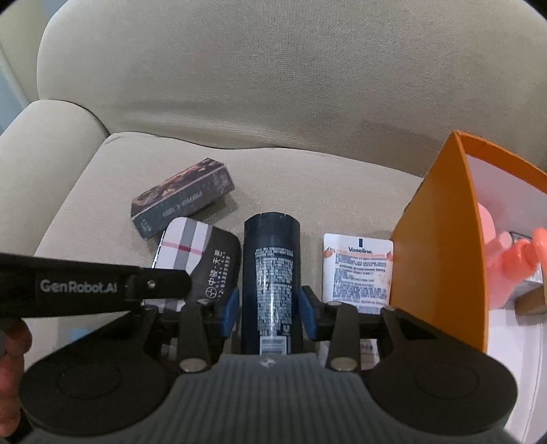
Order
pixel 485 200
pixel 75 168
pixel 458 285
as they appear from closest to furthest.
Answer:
pixel 458 285, pixel 485 200, pixel 75 168

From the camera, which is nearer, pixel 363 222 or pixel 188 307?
pixel 188 307

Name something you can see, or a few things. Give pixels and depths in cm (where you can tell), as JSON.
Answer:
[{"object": "beige sofa backrest", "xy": [273, 75], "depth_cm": 21.5}, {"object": "white Vaseline packet", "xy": [359, 269], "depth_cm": 16.2}, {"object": "armrest", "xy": [44, 136]}, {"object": "dark blue spray can", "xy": [271, 273], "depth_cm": 13.0}, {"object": "orange box", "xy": [441, 246], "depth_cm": 9.9}, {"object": "pink pump bottle", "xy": [505, 259]}]

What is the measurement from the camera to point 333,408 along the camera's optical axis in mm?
40

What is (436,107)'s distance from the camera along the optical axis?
0.599 ft

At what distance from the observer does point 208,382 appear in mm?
48

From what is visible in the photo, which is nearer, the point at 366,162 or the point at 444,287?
the point at 444,287

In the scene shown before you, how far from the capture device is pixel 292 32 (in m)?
0.181

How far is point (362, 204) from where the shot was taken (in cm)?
21.4

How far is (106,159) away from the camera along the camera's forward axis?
280 mm

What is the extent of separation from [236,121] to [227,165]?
54 mm

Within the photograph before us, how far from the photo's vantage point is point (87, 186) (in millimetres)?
258

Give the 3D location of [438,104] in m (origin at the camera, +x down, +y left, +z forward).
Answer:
(-0.117, -0.153, 0.180)

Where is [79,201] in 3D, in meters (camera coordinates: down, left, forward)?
(-0.036, 0.237, 0.246)

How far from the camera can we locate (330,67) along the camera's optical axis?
0.194 meters

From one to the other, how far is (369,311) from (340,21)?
0.233 meters

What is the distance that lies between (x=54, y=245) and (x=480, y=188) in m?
0.391

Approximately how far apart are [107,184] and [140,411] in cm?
28.8
